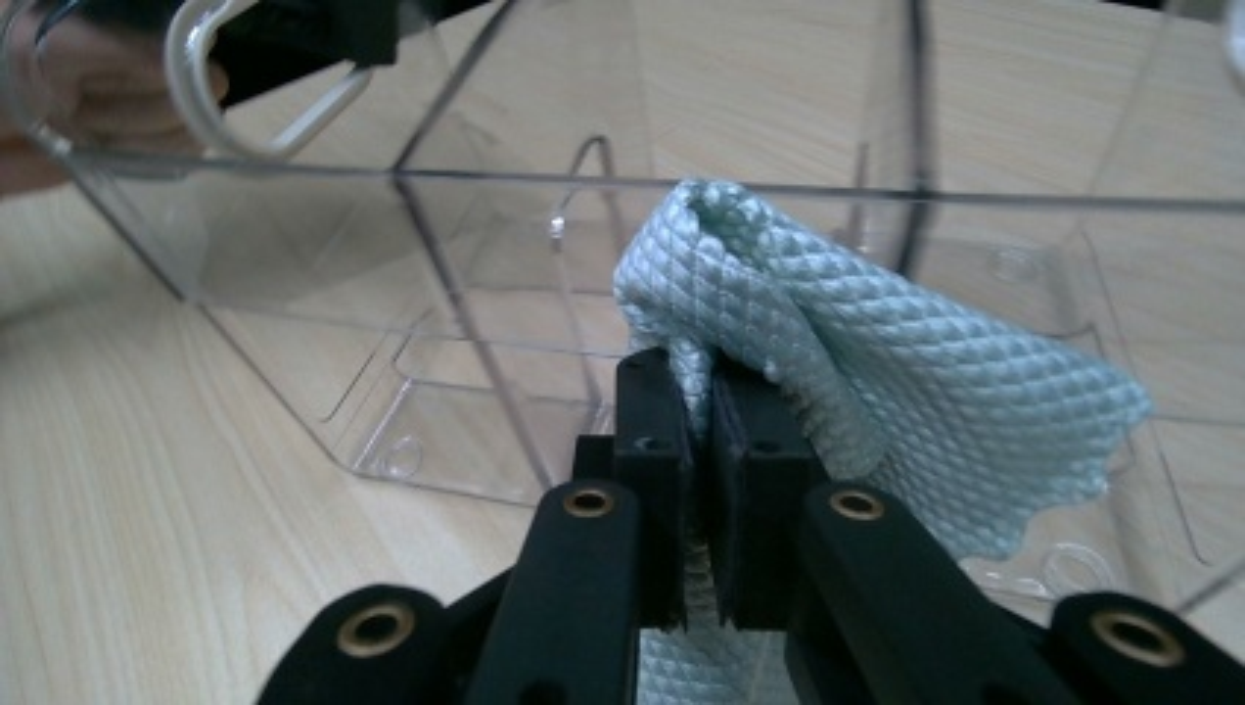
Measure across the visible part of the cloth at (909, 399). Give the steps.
Real size ≈ 8.0 cm
Edge pixels: (624, 258), (1098, 493)
Size in pixels = √((1098 − 624)² + (493 − 258)²) = 529 px
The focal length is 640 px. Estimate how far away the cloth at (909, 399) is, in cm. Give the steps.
Depth = focal length × real size ÷ size in pixels = 640 × 8.0 ÷ 529 = 9.7 cm
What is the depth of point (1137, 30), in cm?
35.9
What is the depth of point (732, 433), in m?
0.079
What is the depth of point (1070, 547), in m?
0.172
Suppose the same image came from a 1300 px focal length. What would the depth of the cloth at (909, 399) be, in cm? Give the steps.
Depth = focal length × real size ÷ size in pixels = 1300 × 8.0 ÷ 529 = 19.7 cm
